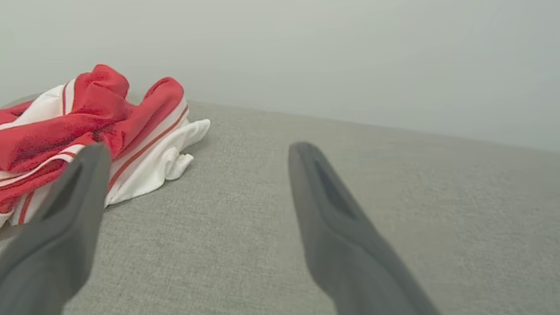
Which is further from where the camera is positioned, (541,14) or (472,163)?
(541,14)

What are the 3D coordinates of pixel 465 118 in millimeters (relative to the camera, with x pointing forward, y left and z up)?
(702, -265, 58)

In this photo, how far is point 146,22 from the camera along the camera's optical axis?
0.681 metres

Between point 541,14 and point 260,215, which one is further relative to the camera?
point 541,14

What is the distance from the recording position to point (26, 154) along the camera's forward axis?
0.958 feet

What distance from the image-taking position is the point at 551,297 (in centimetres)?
30.4

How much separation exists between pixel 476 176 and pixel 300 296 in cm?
22.3

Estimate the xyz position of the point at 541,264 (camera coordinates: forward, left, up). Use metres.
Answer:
(0.329, -0.171, -0.070)

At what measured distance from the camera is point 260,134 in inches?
17.99

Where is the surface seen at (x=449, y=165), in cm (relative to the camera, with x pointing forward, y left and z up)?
(43.9, -15.1, -0.6)

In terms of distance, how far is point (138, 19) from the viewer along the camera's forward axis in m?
0.679

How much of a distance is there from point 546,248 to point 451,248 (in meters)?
0.070

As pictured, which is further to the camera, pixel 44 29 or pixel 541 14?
pixel 44 29

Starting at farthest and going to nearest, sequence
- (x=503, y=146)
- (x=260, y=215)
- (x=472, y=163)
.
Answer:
(x=503, y=146), (x=472, y=163), (x=260, y=215)

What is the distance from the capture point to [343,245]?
0.258 feet

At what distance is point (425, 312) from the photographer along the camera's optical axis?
0.226ft

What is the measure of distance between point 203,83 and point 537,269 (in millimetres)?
528

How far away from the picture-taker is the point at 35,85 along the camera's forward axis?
0.755 metres

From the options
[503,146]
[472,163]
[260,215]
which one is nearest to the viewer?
[260,215]

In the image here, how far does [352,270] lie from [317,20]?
61.6 cm

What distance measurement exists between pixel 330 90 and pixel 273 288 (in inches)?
18.29

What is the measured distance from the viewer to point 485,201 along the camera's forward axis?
388 millimetres

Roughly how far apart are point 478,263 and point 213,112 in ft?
0.972
